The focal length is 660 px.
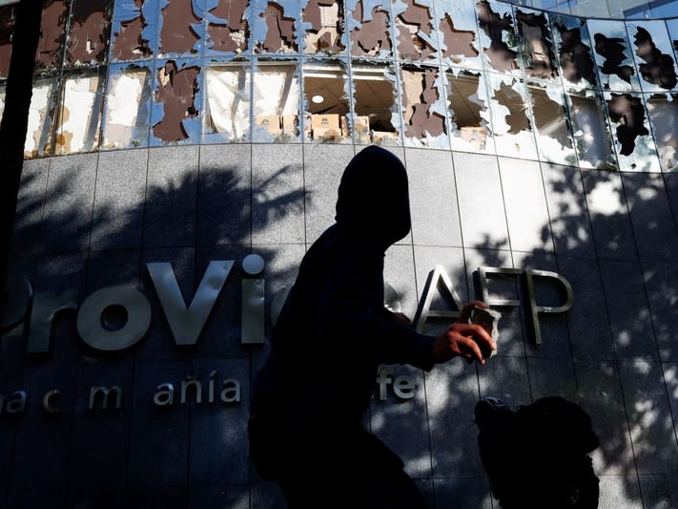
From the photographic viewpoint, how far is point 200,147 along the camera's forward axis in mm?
10147

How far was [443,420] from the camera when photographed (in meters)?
9.00

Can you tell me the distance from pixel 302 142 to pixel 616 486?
6811mm

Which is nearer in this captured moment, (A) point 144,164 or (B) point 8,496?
(B) point 8,496

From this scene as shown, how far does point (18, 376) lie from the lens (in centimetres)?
908

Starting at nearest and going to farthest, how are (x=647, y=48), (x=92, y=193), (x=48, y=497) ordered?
(x=48, y=497)
(x=92, y=193)
(x=647, y=48)

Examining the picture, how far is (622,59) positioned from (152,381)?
10.1m

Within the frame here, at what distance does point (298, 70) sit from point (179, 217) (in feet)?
10.2

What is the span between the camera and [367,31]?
36.1ft

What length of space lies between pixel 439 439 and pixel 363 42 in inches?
253

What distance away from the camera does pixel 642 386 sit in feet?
32.9

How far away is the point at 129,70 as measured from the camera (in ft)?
35.0

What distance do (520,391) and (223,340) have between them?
14.0 feet

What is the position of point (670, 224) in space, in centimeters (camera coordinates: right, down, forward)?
(567, -51, 1128)

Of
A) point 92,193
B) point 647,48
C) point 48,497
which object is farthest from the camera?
point 647,48

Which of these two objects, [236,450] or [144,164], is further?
[144,164]

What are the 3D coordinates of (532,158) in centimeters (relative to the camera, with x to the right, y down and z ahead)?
(323, -161, 1102)

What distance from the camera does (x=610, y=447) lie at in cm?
955

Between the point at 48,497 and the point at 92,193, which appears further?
the point at 92,193

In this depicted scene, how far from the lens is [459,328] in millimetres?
2178

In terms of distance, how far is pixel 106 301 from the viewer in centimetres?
924

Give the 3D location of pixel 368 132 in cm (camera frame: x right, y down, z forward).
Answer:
(47, -193, 1042)

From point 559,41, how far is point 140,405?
9.56 meters
